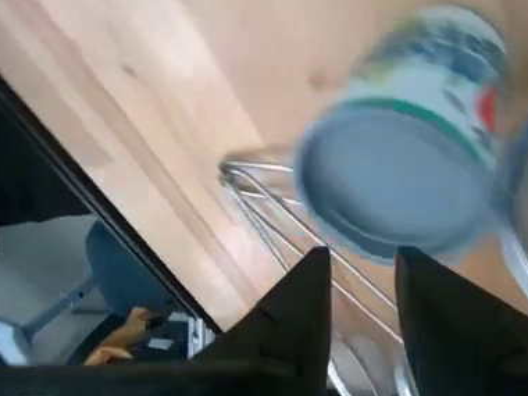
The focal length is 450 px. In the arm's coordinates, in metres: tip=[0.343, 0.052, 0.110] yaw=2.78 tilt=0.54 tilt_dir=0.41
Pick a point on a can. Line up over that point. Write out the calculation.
Can: pixel (403, 152)
Going straight down, the gripper lands at: (402, 190)
Offset right in the image ~ -0.001 m
Offset up in the image ~ 0.012 m
Image right, in the arm's axes = (cos(yaw), sin(yaw)) = (cos(2.78), sin(2.78)) = (-0.935, 0.354)
Image up, in the arm's axes = (-sin(yaw), cos(yaw)) = (-0.354, -0.935)
Move = offset right * image right + offset up * image up = -0.001 * (-0.935, 0.354) + 0.012 * (-0.354, -0.935) = (-0.003, -0.012) m
Target = tip + move = (0.343, 0.052) + (-0.003, -0.012) = (0.340, 0.040) m
Length of the move = sqrt((-0.003)**2 + (-0.012)**2) = 0.012 m
Lined up already (within 0.02 m)? 0.012 < 0.02, so yes
